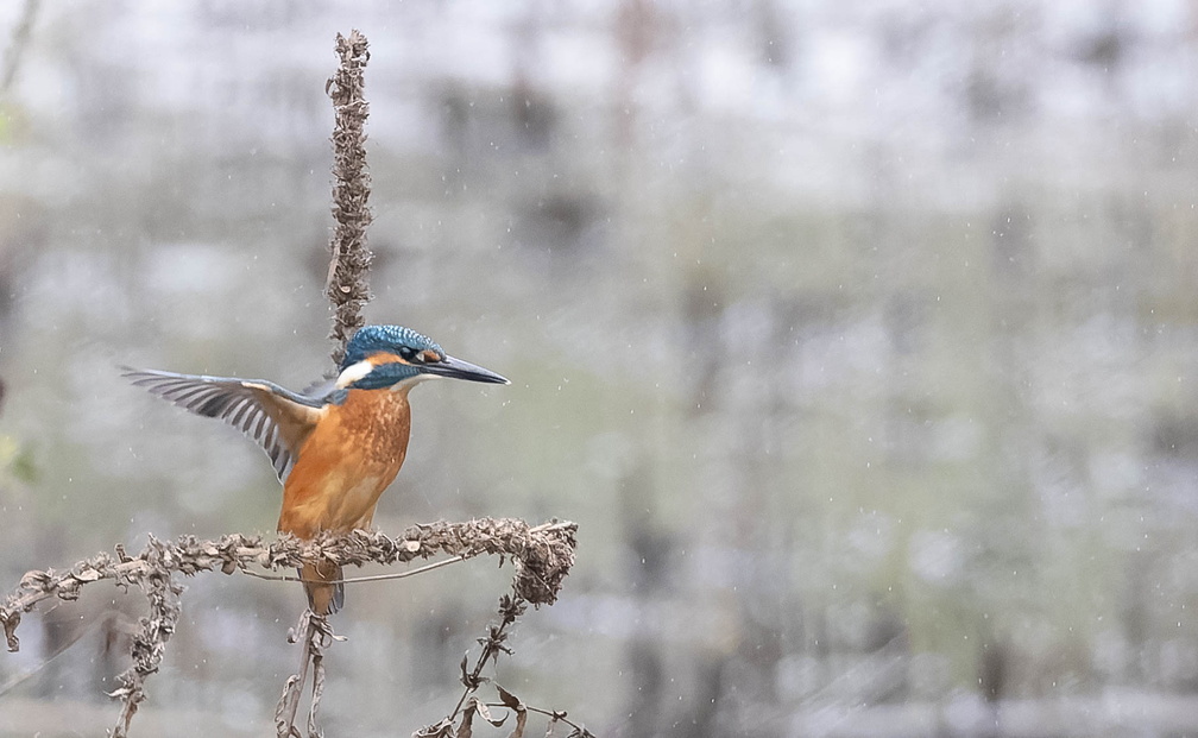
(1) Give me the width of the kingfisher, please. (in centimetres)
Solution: Approximately 10.5 cm.
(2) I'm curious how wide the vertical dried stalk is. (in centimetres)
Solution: 1.5 cm
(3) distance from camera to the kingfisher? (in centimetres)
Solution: Close to 78.7 cm.
